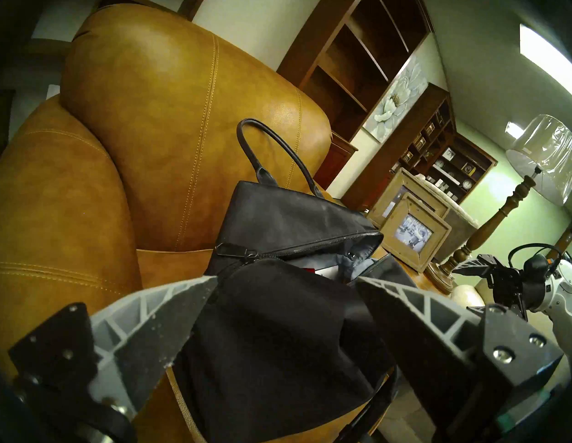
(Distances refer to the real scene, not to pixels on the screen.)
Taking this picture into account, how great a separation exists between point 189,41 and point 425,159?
183.67 inches

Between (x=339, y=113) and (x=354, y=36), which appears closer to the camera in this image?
(x=354, y=36)

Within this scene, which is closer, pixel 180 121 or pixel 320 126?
pixel 180 121

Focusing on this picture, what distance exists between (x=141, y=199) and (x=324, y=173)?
1828mm

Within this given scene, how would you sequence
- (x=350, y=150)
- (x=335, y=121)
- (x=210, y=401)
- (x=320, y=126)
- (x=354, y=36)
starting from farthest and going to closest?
1. (x=335, y=121)
2. (x=350, y=150)
3. (x=354, y=36)
4. (x=320, y=126)
5. (x=210, y=401)

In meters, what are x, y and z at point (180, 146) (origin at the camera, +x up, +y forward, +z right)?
(0.149, 0.422, -0.210)

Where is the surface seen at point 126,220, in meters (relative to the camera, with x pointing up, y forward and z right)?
(0.002, 0.333, -0.257)

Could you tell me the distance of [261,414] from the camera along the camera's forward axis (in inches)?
8.88

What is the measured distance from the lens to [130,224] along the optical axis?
1.175 ft

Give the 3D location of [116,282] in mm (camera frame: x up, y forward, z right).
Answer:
(-69, 227, -191)

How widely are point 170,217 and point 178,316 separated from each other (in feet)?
1.421

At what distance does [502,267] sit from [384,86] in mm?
2079

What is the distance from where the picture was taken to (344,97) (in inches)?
74.66

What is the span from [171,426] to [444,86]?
170.41 inches

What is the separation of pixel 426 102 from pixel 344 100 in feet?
5.325

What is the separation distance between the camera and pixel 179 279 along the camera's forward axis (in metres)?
0.423

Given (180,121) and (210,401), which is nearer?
(210,401)

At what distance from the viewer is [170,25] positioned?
362 mm

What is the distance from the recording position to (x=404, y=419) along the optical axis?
724 mm

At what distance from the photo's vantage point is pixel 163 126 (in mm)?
395

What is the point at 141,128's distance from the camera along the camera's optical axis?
1.236ft

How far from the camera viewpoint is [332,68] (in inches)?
66.72

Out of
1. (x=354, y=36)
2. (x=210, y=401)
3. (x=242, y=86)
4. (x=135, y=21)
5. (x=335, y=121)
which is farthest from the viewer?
(x=335, y=121)
